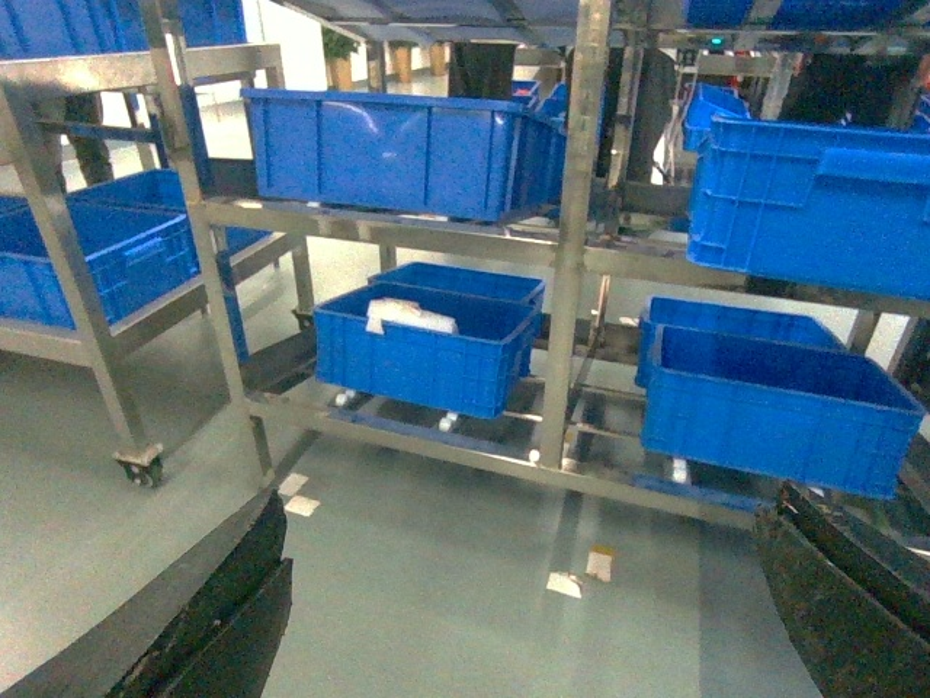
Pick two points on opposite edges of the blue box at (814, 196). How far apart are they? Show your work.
Real size ≈ 16.3 cm
Edges: (806, 281), (822, 127)
Size in the image = √((822 - 806)² + (281 - 127)²) = 155 px
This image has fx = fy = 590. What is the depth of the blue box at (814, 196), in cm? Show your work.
Distance from the camera = focal length × real size / size in the image = 590 × 16.3 / 155 = 62.0 cm
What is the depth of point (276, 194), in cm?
102.3
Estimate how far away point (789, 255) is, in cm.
66.2
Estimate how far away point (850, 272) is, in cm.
64.9
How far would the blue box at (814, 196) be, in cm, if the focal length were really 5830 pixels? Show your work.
Distance from the camera = focal length × real size / size in the image = 5830 × 16.3 / 155 = 613.1 cm
